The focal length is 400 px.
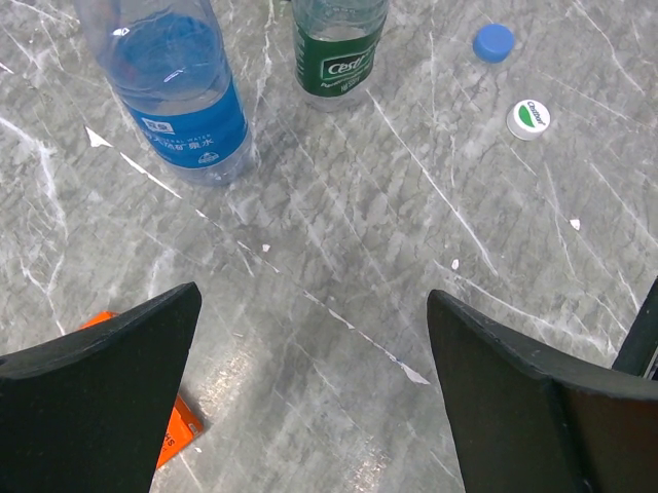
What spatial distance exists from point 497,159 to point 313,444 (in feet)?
0.849

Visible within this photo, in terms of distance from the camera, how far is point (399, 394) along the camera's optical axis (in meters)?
0.276

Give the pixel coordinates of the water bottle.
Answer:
[180,103]

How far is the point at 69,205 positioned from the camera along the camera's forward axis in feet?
0.979

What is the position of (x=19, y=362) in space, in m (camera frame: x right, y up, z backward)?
(-0.059, -0.022, -0.077)

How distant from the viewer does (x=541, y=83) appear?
0.350 metres

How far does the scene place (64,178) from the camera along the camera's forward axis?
304mm

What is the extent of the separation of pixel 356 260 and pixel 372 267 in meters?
0.013

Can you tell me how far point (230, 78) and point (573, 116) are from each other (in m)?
0.294

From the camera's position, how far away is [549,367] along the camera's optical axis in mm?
76

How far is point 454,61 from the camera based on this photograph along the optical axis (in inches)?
13.83

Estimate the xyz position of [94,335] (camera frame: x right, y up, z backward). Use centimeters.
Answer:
(-5.3, -2.0, -9.1)

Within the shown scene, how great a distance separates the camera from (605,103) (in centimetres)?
34.8

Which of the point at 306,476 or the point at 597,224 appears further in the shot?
the point at 597,224

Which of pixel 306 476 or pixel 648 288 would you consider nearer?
pixel 306 476

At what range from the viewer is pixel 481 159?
12.87 inches

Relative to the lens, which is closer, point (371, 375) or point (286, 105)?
point (371, 375)

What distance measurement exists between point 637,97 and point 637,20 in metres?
0.086
